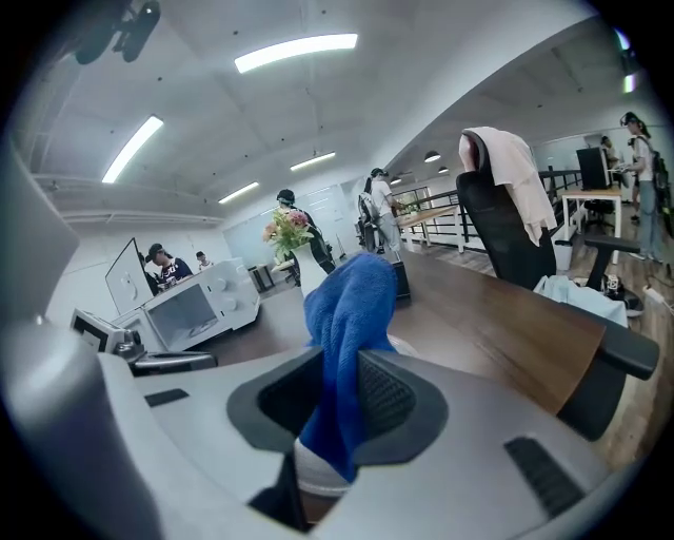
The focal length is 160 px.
Determine whether the cloth at (347, 326) or the point at (431, 269) is closer to the camera.
=> The cloth at (347, 326).
Which one is closer up, the point at (390, 137) or the point at (288, 146)?
=> The point at (390, 137).
What distance is the point at (217, 147) from the camera at?
=> 8.3 feet.
